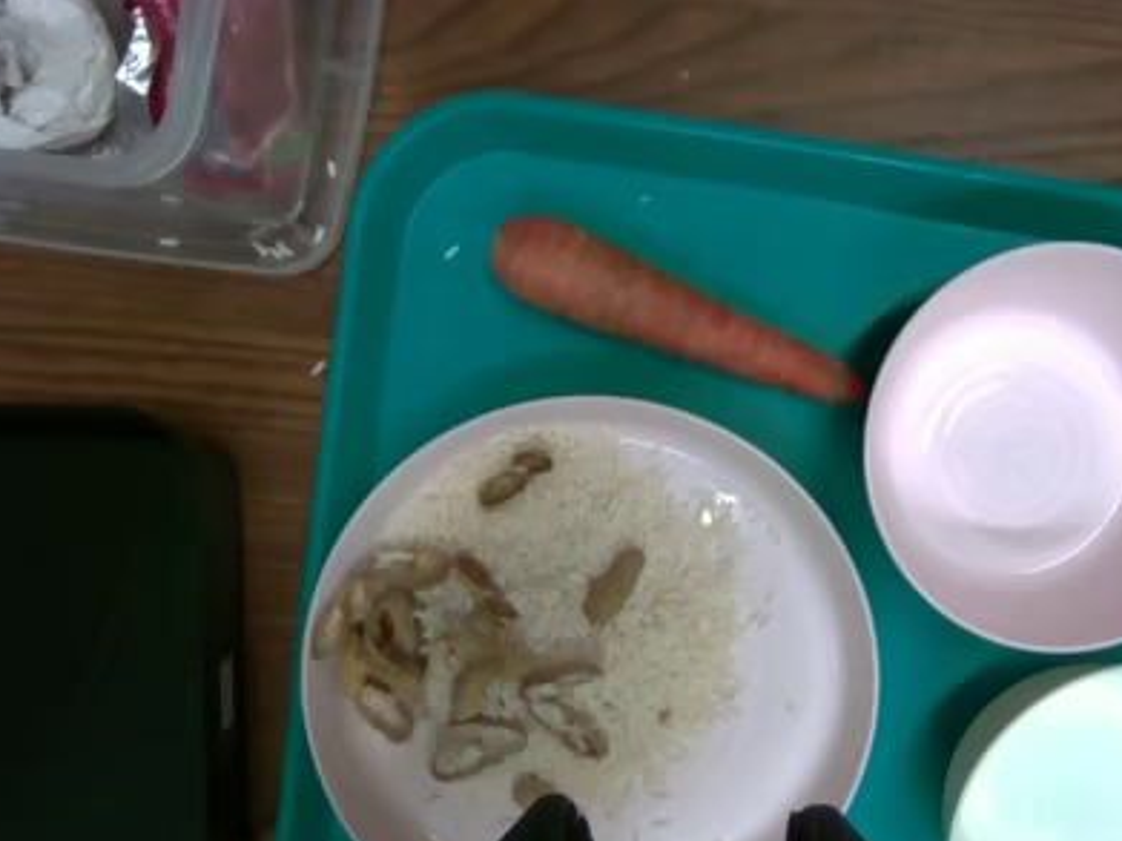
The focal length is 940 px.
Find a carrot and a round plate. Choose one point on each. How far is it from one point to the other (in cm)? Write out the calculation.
Carrot: pixel (563, 268), depth ~ 28.5 cm
Round plate: pixel (693, 839), depth ~ 32.2 cm
Gap in the image plane ~ 19.2 cm
Depth gap = 32.2 - 28.5 = 3.7 cm
Total distance = sqrt(gap in the image plane**2 + depth gap**2) = sqrt(19.2**2 + 3.7**2) = 19.6 cm
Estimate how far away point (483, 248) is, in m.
0.309
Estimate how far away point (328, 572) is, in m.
0.295
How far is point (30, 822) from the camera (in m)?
0.319
